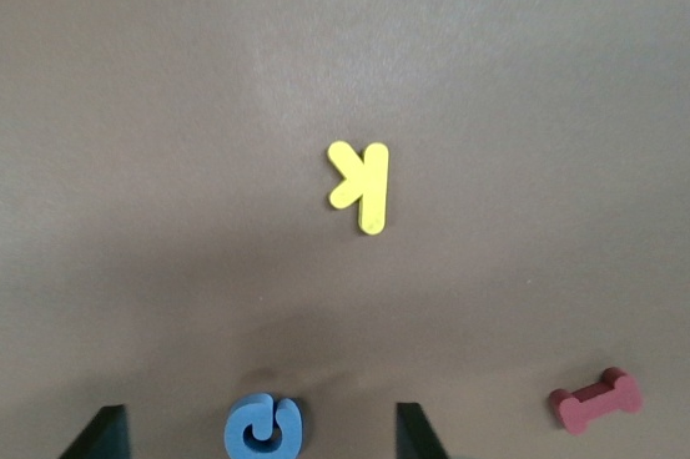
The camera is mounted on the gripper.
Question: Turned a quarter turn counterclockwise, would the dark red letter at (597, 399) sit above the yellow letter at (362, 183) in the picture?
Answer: yes

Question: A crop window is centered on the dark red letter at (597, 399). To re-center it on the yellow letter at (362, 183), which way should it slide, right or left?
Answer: left

